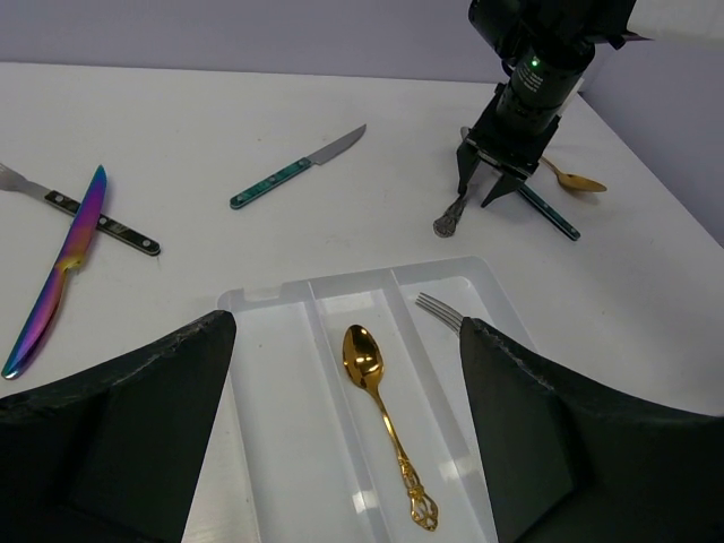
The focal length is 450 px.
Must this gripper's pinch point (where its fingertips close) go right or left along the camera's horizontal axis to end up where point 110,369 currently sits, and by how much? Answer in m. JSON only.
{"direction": "left", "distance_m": 0.047}

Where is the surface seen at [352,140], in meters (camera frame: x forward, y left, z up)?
(0.568, 0.012, 0.173)

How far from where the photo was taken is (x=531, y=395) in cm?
8.7

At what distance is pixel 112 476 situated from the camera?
0.260 ft

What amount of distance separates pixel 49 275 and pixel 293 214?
22.5 cm

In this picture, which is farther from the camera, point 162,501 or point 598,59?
point 598,59

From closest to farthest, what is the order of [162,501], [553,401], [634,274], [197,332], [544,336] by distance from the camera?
[553,401]
[162,501]
[197,332]
[544,336]
[634,274]

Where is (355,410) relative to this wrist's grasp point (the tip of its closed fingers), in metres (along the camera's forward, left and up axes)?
(0.210, -0.001, -0.092)

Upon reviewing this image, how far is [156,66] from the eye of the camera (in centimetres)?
57.0

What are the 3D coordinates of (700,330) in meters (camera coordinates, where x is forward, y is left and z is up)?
(0.509, -0.393, -0.064)

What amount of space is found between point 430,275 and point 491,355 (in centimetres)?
34.6

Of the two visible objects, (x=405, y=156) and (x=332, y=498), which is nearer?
(x=332, y=498)

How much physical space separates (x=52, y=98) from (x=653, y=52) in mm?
868

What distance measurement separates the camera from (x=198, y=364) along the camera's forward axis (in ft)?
0.394

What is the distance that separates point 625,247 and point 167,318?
0.547 metres

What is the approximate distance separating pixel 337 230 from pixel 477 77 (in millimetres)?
449

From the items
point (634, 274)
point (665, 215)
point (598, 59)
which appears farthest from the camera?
point (598, 59)

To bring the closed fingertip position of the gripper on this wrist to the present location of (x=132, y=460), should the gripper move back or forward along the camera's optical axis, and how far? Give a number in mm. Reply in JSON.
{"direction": "back", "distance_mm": 63}

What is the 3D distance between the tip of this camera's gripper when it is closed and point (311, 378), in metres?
0.230

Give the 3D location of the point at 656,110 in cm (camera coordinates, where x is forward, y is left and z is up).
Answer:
(72.1, -48.4, 27.2)

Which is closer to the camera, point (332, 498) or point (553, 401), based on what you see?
point (553, 401)

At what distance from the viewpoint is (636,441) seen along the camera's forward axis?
0.177ft

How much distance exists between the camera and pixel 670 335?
49.3 centimetres

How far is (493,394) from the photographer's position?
4.35 inches

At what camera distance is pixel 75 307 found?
356mm

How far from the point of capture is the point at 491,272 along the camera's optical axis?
448 millimetres

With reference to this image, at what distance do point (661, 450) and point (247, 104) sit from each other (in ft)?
1.956
